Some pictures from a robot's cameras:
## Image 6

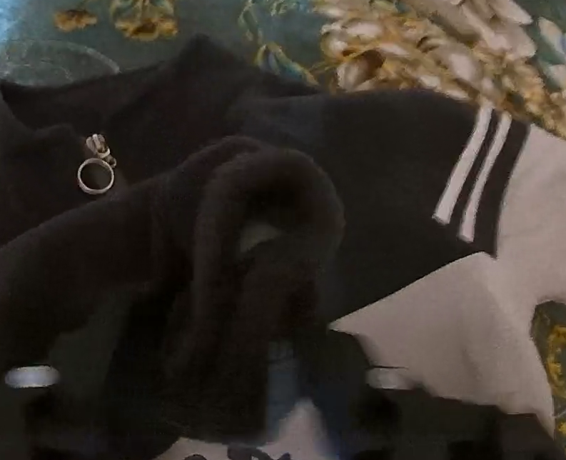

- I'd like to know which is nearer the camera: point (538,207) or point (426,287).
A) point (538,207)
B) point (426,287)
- B)
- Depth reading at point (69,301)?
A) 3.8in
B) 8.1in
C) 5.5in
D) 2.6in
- C)
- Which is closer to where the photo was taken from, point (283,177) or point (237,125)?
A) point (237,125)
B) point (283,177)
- B)
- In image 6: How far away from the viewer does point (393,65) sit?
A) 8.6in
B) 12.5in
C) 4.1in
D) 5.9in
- B)
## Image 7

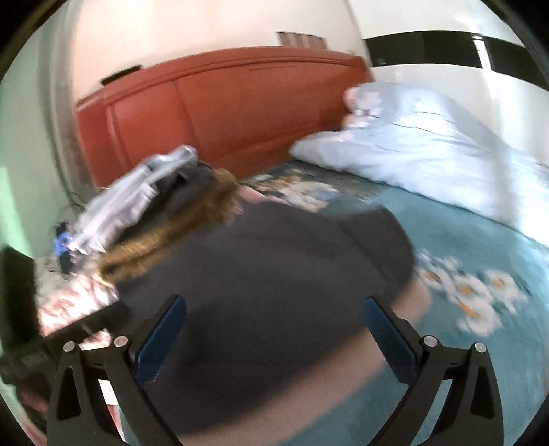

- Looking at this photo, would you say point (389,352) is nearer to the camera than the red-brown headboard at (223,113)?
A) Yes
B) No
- A)
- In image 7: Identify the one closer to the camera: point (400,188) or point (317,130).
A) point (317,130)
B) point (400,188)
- B)
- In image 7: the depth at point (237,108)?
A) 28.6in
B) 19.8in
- A)
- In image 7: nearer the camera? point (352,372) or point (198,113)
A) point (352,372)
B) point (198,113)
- A)
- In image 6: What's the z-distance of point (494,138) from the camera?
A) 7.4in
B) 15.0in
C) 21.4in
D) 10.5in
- D)
